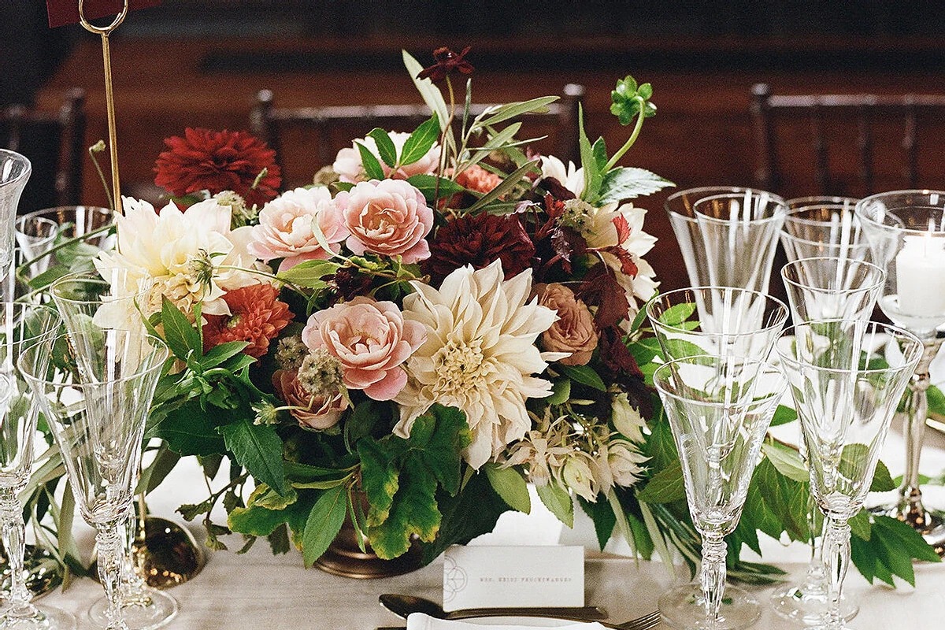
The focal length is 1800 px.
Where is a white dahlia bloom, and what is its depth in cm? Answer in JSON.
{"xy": [477, 355], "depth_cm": 110.3}
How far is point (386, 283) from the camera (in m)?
1.125
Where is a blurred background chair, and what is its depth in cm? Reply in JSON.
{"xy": [388, 117], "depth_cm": 186.9}
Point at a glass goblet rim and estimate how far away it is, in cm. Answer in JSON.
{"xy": [873, 324], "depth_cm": 115.8}
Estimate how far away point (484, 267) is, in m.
1.121
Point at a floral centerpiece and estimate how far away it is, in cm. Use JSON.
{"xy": [428, 340], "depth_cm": 111.0}
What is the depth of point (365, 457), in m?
1.123
